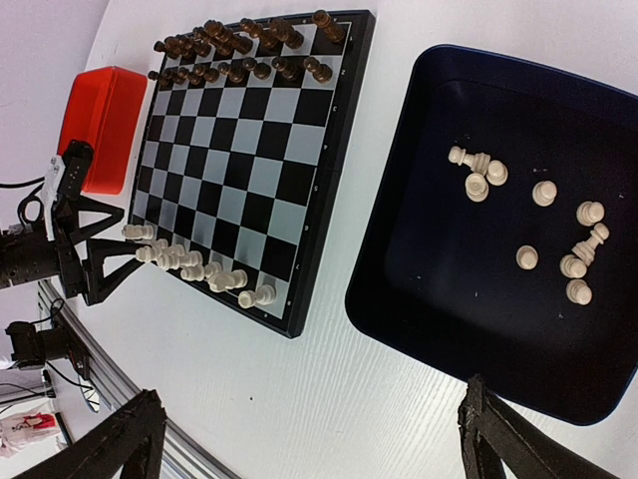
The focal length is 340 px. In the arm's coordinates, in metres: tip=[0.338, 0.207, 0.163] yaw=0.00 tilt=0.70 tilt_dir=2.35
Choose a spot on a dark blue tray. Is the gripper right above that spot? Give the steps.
Dark blue tray: pixel (440, 289)
Spot straight below the gripper: (425, 313)
Offset right in the picture ≈ 0.010 m
Offset up in the picture ≈ 0.017 m
Picture right, in the arm's axes = (cos(yaw), sin(yaw)) = (cos(0.00), sin(0.00)) = (1.000, 0.000)
Picture up, in the arm's axes = (-sin(yaw), cos(yaw)) = (0.000, 1.000)
Move = offset right × picture right + offset up × picture up = 0.010 × (1.000, 0.000) + 0.017 × (0.000, 1.000) = (0.010, 0.017) m
Goal = tip + move = (0.338, 0.207) + (0.010, 0.017) = (0.348, 0.224) m
Distance to move = √(0.010² + 0.017²) = 0.01972 m
Lined up (within 0.02 m)? 0.01972 < 0.02, so yes
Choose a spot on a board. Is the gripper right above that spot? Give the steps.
Board: pixel (237, 175)
Spot straight below the gripper: (425, 313)
Offset right in the picture ≈ -0.163 m
Offset up in the picture ≈ 0.115 m
Picture right, in the arm's axes = (cos(yaw), sin(yaw)) = (cos(0.00), sin(0.00)) = (1.000, 0.000)
Picture up, in the arm's axes = (-sin(yaw), cos(yaw)) = (0.000, 1.000)
Move = offset right × picture right + offset up × picture up = -0.163 × (1.000, 0.000) + 0.115 × (0.000, 1.000) = (-0.163, 0.115) m
Goal = tip + move = (0.338, 0.207) + (-0.163, 0.115) = (0.175, 0.322) m
Distance to move = √((-0.163)² + 0.115²) = 0.199 m
Lined up (within 0.02 m)? 0.199 ≥ 0.02, so no
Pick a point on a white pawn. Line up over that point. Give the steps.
White pawn: pixel (264, 296)
Spot straight below the gripper: (425, 313)
Offset right in the picture ≈ -0.126 m
Offset up in the picture ≈ 0.008 m
Picture right, in the arm's axes = (cos(yaw), sin(yaw)) = (cos(0.00), sin(0.00)) = (1.000, 0.000)
Picture up, in the arm's axes = (-sin(yaw), cos(yaw)) = (0.000, 1.000)
Move = offset right × picture right + offset up × picture up = -0.126 × (1.000, 0.000) + 0.008 × (0.000, 1.000) = (-0.126, 0.008) m
Goal = tip + move = (0.338, 0.207) + (-0.126, 0.008) = (0.212, 0.215) m
Distance to move = √((-0.126)² + 0.008²) = 0.126 m
Lined up before moving (within 0.02 m)? 0.126 ≥ 0.02, so no
